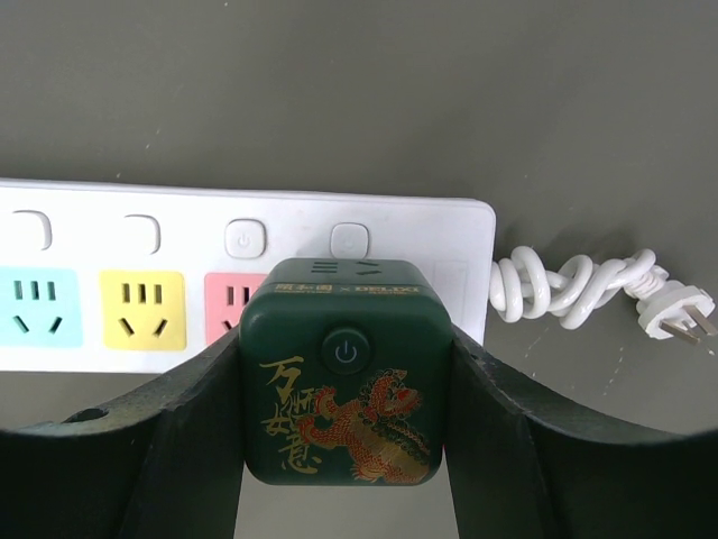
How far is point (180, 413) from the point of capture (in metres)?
0.080

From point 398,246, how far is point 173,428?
4.60 inches

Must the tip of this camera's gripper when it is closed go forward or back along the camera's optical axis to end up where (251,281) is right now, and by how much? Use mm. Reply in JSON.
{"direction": "forward", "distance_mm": 25}

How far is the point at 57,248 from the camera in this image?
0.167 m

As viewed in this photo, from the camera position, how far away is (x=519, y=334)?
219 millimetres

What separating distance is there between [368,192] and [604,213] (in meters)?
0.114

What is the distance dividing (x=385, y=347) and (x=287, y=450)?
0.128 ft

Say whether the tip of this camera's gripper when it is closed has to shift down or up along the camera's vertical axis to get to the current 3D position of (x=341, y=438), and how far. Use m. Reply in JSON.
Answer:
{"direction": "down", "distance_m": 0.024}

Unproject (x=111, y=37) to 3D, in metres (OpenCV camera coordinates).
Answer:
(-0.102, -0.097, 0.180)

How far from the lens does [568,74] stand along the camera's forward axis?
194 millimetres

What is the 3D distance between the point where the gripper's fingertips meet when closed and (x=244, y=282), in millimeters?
52

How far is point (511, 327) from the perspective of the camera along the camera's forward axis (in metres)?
0.218

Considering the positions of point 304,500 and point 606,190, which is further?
point 304,500

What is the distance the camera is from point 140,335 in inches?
6.96

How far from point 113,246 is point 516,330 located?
185 millimetres

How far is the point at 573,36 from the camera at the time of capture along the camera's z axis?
191mm

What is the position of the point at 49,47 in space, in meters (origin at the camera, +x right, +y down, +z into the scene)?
(-0.127, -0.093, 0.179)

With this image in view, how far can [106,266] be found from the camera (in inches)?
6.69

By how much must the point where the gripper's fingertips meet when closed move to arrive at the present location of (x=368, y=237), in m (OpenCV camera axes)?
(0.007, -0.034, 0.024)

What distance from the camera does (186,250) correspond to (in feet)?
0.562

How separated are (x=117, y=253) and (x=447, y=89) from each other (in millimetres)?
153

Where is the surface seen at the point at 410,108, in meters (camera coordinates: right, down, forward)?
(0.023, -0.073, 0.193)

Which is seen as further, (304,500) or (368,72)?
(304,500)

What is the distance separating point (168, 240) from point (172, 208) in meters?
0.013

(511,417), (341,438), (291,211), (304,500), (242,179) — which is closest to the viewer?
(511,417)

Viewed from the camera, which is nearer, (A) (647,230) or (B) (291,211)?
(B) (291,211)

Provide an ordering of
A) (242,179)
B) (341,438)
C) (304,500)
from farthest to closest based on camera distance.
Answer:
(304,500), (242,179), (341,438)
